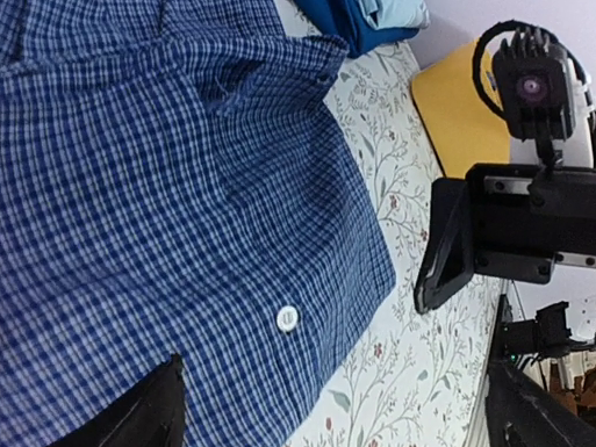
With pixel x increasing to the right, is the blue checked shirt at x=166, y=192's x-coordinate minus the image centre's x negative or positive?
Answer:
negative
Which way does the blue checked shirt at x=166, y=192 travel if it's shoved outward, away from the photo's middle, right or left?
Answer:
left
